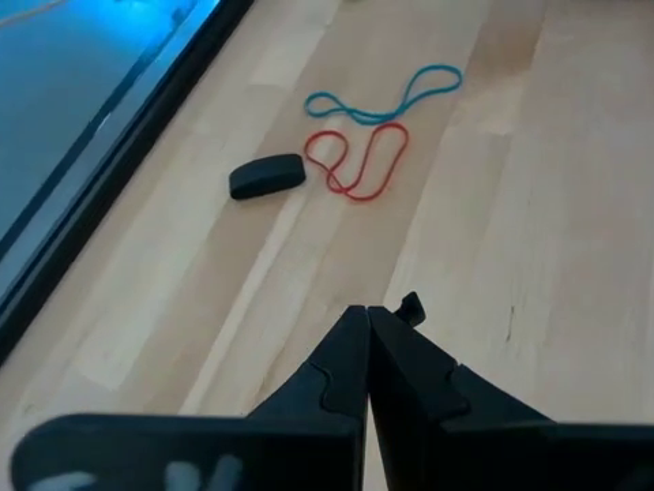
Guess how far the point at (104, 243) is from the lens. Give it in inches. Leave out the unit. 13.4
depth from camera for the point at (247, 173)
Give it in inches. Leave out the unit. 12.9
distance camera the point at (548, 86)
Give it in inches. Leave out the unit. 13.3
